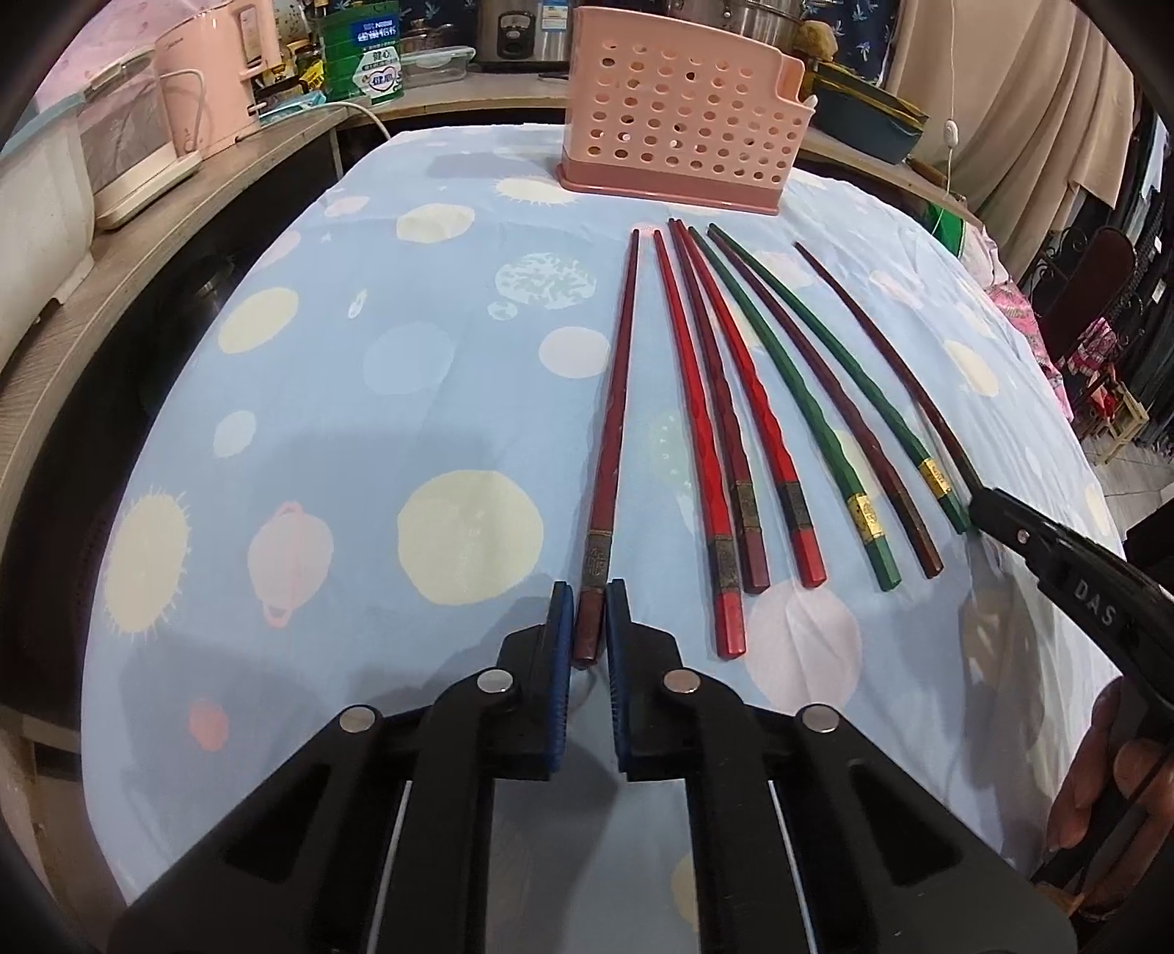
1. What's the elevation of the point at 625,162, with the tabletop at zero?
About 22 mm.
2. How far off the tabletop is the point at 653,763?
About 55 mm.
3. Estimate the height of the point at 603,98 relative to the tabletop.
About 71 mm.
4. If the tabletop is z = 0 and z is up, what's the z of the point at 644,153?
About 30 mm.
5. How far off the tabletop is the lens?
About 132 mm.
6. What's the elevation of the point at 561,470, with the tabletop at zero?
About 0 mm.
